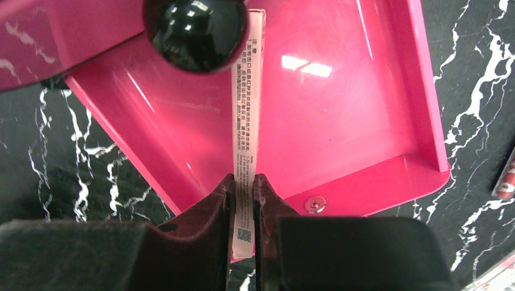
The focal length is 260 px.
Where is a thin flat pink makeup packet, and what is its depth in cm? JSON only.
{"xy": [246, 121], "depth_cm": 11.7}
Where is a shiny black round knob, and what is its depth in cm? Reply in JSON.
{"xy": [195, 27], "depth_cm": 6.9}
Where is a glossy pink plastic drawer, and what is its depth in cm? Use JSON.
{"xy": [425, 91], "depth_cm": 13.8}
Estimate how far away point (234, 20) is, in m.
0.07
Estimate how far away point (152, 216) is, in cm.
27.4
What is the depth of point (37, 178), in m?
0.27
